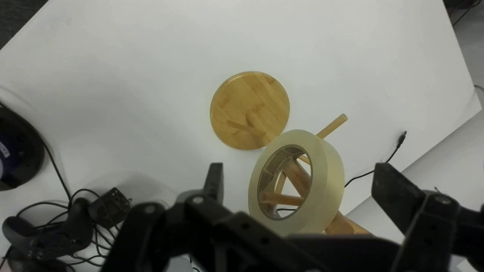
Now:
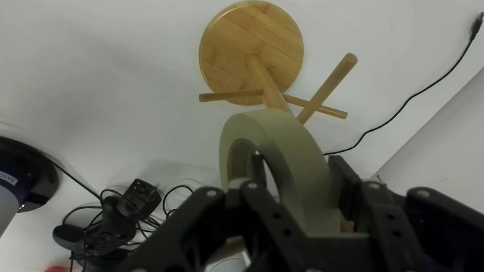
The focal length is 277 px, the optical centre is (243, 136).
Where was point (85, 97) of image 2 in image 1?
[108, 101]
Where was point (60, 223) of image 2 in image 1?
[14, 214]
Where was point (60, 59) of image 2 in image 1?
[104, 66]
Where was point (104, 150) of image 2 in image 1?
[99, 151]
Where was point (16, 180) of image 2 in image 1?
[8, 153]
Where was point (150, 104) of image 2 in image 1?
[158, 124]
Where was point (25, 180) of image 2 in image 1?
[13, 158]
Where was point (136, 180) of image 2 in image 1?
[114, 188]
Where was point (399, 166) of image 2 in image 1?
hidden
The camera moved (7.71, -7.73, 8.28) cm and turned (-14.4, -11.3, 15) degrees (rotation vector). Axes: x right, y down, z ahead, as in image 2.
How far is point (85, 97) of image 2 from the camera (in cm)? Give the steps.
In image 1: (108, 101)
Lens distortion: small
Corrected for the turn = (108, 101) rotated by (14.4, 11.3, -15) degrees = (152, 62)
Disparity in x = 152 - 85 = 67 px
Pixels from centre = 152 - 243 = -91 px
Depth = (focal length * move right - pixels from centre * move ahead) / disparity = (277 * 7.71 - (-91) * 8.28) / 67 = (2135.67 - (-753.48)) / 67 = 2889.15 / 67 = 43.1 cm
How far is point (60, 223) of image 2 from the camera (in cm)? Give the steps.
In image 1: (14, 214)
Lens distortion: small
Corrected for the turn = (14, 214) rotated by (14.4, 11.3, -15) degrees = (117, 179)
Disparity in x = 117 - 60 = 57 px
Pixels from centre = 117 - 243 = -126 px
Depth = (focal length * move right - pixels from centre * move ahead) / disparity = (277 * 7.71 - (-126) * 8.28) / 57 = (2135.67 - (-1043.28)) / 57 = 3178.95 / 57 = 55.8 cm
